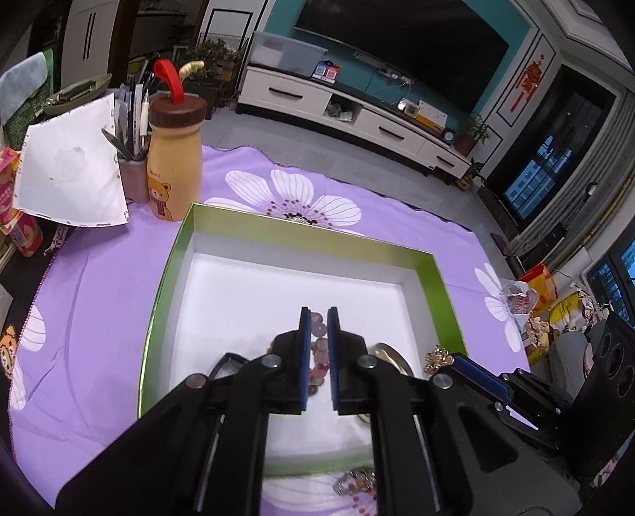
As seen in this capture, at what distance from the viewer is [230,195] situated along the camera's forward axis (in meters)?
0.322

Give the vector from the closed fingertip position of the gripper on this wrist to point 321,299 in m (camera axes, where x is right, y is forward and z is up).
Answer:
(0.005, 0.138, -0.019)

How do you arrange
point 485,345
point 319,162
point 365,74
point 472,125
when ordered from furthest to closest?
point 472,125
point 365,74
point 319,162
point 485,345

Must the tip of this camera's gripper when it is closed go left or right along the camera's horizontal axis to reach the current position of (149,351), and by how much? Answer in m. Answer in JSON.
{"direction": "left", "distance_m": 0.102}

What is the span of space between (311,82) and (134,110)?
1.476 metres

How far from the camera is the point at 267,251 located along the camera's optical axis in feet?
0.818

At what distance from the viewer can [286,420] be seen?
0.173 m

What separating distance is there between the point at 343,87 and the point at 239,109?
77.3 cm

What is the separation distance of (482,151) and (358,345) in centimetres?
281.7

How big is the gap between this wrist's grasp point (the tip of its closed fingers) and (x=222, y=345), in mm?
119

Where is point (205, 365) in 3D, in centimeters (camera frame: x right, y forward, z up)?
(-9.7, 17.9, -9.9)

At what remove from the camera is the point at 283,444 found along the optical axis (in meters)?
0.157

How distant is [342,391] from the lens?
72mm

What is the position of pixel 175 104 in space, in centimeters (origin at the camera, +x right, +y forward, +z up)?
(-13.8, 17.5, 14.3)

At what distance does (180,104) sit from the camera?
0.580ft

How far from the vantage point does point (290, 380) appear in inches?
3.05

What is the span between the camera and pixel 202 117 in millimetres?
197

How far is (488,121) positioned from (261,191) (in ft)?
8.469

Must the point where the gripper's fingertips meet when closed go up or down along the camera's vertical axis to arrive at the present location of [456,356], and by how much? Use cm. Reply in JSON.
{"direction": "down", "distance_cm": 3.6}

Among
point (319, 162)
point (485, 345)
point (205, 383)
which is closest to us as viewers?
point (205, 383)

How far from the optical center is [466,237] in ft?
1.738

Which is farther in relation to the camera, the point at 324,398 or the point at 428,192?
the point at 428,192

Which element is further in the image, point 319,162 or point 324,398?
point 319,162

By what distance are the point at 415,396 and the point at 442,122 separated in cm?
238.5

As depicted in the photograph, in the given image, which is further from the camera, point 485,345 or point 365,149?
point 365,149

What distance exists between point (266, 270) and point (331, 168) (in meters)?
1.274

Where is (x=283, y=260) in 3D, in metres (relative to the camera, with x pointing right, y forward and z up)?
(-0.037, 0.263, -0.010)
